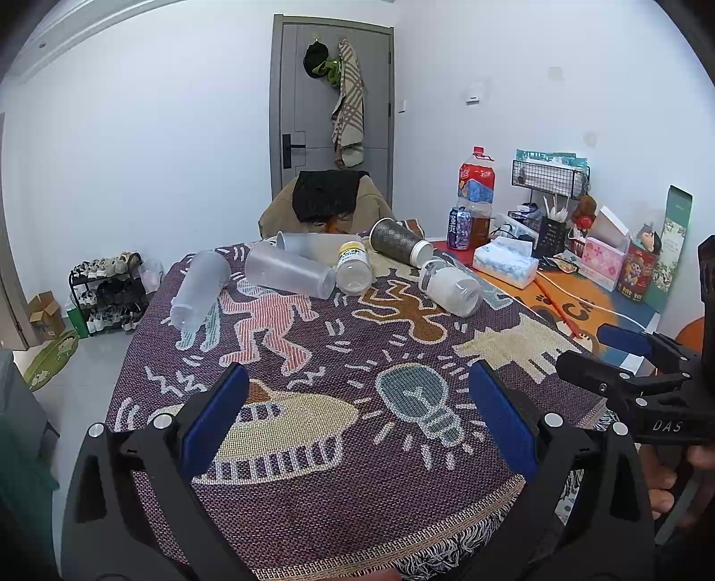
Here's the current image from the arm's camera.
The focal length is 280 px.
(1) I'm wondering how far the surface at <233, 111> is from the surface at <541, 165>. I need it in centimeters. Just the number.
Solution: 172
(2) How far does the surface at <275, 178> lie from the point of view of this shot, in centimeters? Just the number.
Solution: 168
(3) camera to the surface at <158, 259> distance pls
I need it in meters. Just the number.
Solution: 1.57
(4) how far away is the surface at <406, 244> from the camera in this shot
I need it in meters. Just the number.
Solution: 0.59
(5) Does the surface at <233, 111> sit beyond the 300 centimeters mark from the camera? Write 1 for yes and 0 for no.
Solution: 0
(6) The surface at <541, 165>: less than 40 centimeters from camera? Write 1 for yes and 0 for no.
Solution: 0
